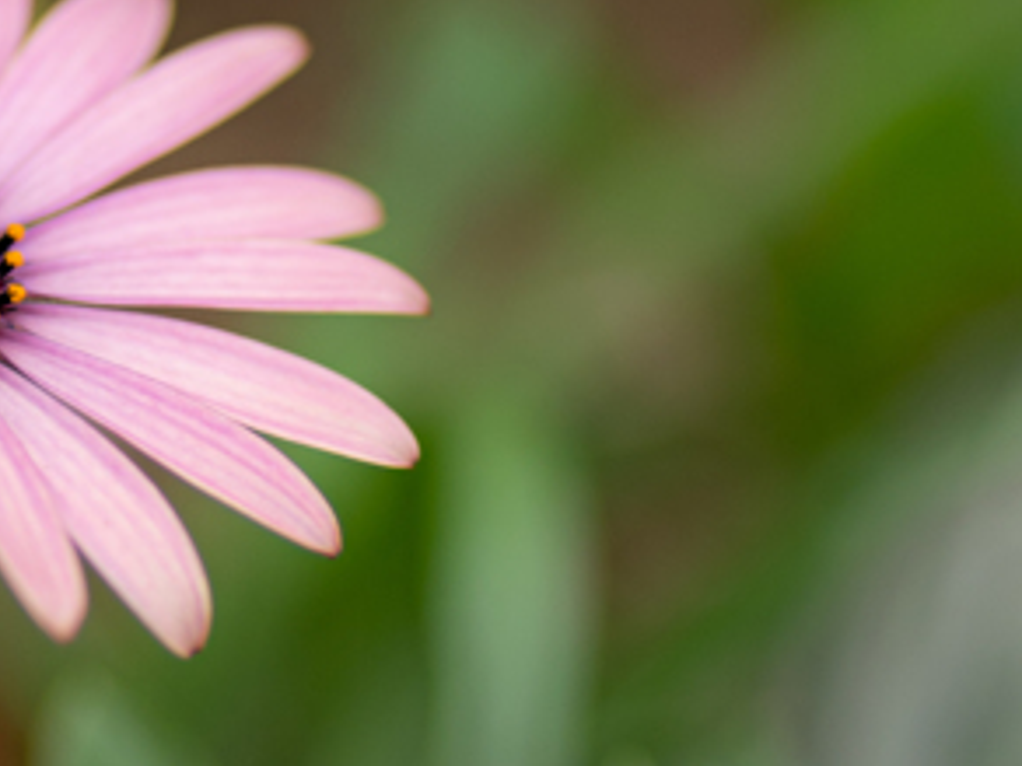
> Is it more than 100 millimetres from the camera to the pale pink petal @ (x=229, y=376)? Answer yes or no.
yes
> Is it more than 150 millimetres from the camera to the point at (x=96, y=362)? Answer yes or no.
yes
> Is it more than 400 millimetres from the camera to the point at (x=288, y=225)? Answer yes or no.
no
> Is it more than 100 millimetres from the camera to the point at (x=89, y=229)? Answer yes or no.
yes
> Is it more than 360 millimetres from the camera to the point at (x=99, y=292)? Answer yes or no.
no
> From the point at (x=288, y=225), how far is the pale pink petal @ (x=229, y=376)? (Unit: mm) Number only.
10
